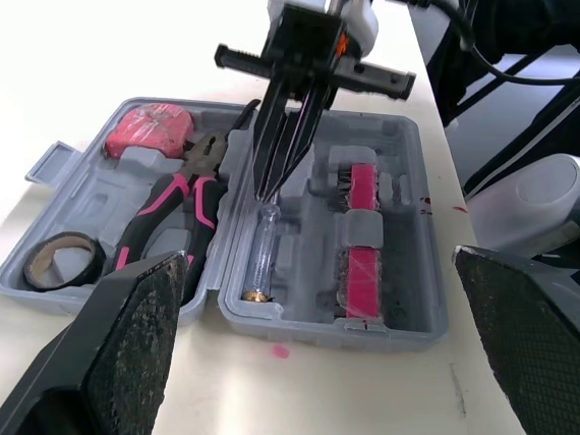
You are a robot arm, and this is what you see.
Give the depth of the spot at x=554, y=358 relative to the camera. Answer: 6.6 centimetres
Give the depth of the spot at x=524, y=242 relative to the camera. Answer: 38.3 centimetres
Give the depth of the spot at x=426, y=219 relative to the camera. Answer: 24.3 centimetres
Give the depth of the spot at x=489, y=208 relative to the camera. Answer: 42.3 centimetres
Give the depth of the spot at x=333, y=45 relative to the camera. Answer: 20.3 centimetres
Give the depth of the spot at x=203, y=417 relative to the camera. Answer: 19.0 centimetres
Let me check the distance from the spot at x=337, y=239 to the spot at x=524, y=242. Answer: 24.1 centimetres
The spot at x=337, y=239 is less than 60 centimetres from camera, true? Reply YES or NO. Answer: YES
